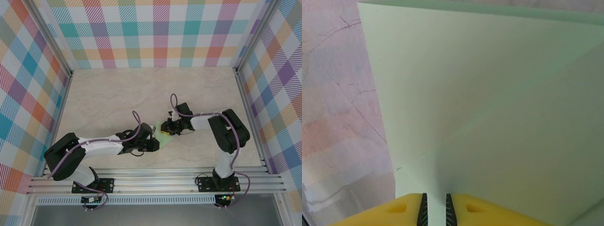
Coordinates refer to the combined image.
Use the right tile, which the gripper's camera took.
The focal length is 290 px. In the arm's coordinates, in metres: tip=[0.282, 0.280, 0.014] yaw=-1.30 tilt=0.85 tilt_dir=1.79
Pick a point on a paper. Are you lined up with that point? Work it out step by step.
Paper: at (494, 106)
Where the gripper would land if it went straight down: (450, 198)
Offset right in the picture ≈ 0.015 m
Offset up in the picture ≈ 0.039 m
Picture right, in the arm's axes = (cos(yaw), sin(yaw)) = (cos(-1.30), sin(-1.30)) = (0.267, -0.964)
Picture up, in the arm's axes = (-sin(yaw), cos(yaw)) = (0.964, 0.267)
Move = offset right * picture right + offset up * picture up = 0.015 * (0.267, -0.964) + 0.039 * (0.964, 0.267) = (0.042, -0.004) m
Target = tip + move = (0.282, 0.280) + (0.042, -0.004) = (0.324, 0.276) m
Length of the move = sqrt(0.042^2 + (-0.004)^2) = 0.042 m
Lined up (within 0.02 m)? 0.042 >= 0.02, so no
